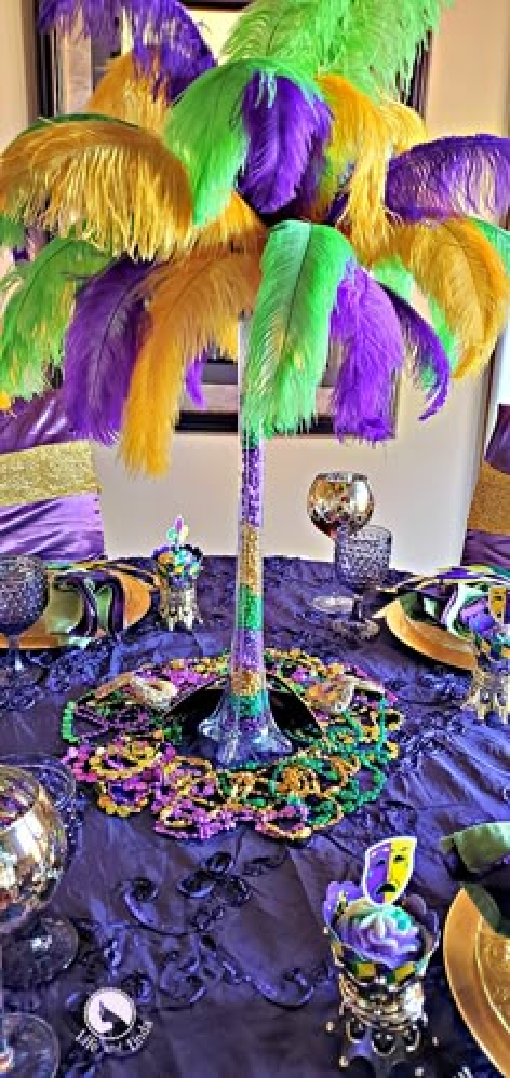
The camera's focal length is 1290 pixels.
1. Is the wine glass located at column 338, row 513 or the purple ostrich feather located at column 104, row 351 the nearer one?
the purple ostrich feather
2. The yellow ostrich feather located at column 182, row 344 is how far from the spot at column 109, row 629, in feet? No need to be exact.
2 feet
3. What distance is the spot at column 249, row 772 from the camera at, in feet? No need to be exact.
5 feet
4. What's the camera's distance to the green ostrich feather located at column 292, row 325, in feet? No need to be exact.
4 feet
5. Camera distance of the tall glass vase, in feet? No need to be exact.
5 feet
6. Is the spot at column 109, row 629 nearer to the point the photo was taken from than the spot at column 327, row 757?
no
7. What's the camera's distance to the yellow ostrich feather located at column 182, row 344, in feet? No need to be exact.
5 feet
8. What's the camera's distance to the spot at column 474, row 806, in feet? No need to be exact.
5 feet
